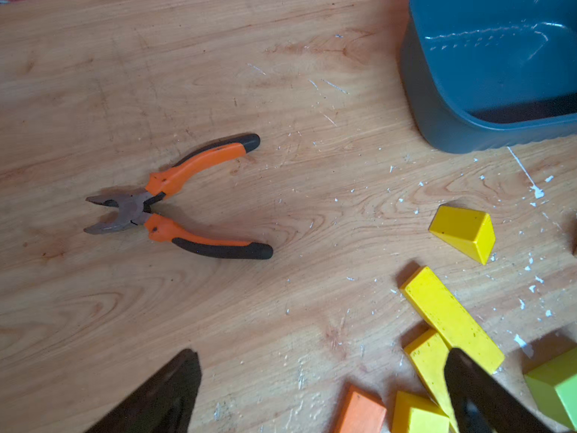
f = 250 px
Operator: As a diptych made by cutting this image in two, which panel omits the yellow block at pixel 463,227, left or right?
Robot: Left
Operator: If the orange-handled pliers at pixel 165,183 were turned to face the yellow block at pixel 463,227, would it be facing to the left or right in the photo?
Robot: Right
